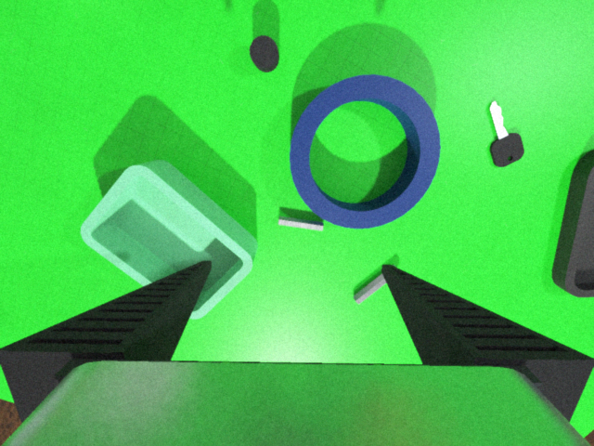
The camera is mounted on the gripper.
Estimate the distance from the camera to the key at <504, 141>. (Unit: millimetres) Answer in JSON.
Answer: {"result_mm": 215}
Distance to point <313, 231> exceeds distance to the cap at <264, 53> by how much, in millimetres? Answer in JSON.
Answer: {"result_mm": 57}
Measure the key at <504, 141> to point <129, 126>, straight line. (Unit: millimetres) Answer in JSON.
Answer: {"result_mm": 279}
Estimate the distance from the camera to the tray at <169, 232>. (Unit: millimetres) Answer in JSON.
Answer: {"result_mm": 236}
